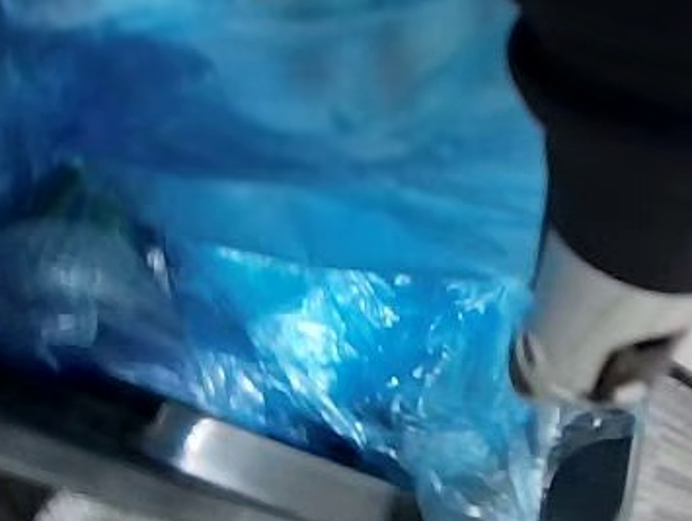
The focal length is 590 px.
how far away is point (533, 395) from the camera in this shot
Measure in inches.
4.2 inches
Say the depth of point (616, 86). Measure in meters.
0.058 meters
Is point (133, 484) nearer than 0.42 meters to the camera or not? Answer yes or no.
yes
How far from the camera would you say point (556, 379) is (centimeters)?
10.0 centimeters
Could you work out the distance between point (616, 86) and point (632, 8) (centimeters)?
1.0 centimeters
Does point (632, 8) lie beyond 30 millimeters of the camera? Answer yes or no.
yes
